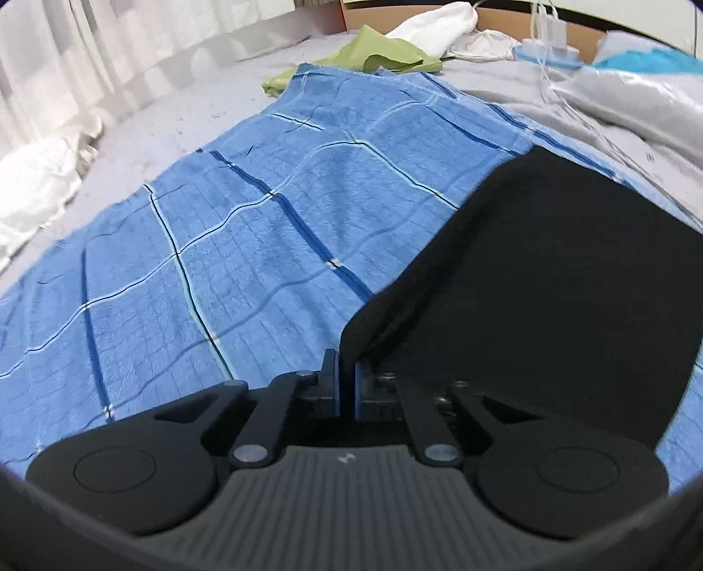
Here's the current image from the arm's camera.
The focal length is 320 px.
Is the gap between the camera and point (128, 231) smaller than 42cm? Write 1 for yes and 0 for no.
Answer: 1
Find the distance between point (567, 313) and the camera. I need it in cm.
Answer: approx. 14.1cm
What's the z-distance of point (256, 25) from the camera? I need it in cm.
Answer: approx. 98.4cm
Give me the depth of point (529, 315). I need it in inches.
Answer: approx. 5.8in
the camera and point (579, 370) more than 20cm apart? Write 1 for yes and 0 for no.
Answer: 0
